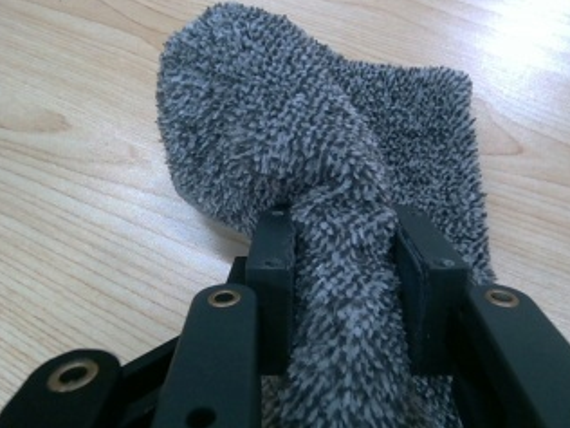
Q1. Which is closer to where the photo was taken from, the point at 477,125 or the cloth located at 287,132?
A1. It's the cloth located at 287,132.

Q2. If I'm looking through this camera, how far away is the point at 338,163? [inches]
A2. The point at 338,163 sits about 3.2 inches away.

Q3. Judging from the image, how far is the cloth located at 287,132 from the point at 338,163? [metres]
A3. They're about 0.012 metres apart.

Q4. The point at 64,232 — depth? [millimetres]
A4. Around 141 millimetres.

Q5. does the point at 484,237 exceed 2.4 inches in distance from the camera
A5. yes

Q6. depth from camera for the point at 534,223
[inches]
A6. Its depth is about 5.0 inches.

